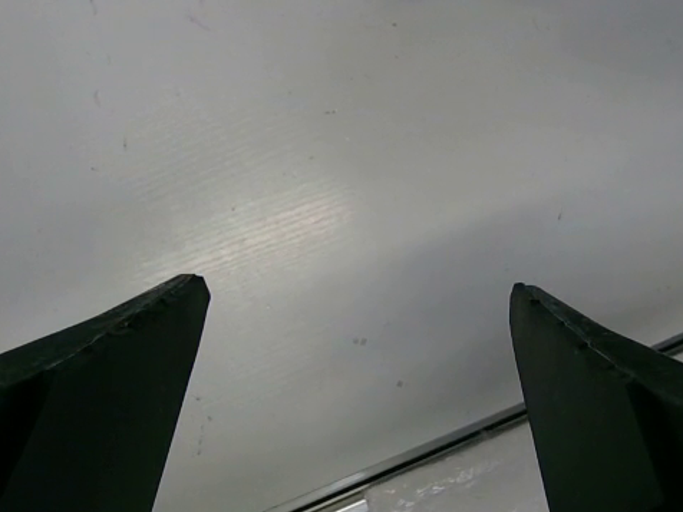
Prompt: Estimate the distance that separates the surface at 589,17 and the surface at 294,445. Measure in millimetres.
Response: 366 millimetres

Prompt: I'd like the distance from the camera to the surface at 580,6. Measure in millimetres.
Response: 383 millimetres

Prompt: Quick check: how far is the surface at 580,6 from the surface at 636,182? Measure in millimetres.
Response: 132 millimetres

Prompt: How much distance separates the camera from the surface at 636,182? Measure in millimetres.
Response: 384 millimetres

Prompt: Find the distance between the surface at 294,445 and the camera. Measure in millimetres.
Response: 396 millimetres

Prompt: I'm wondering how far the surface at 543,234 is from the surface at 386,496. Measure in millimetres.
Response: 211 millimetres

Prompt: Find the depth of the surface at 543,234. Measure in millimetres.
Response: 387 millimetres

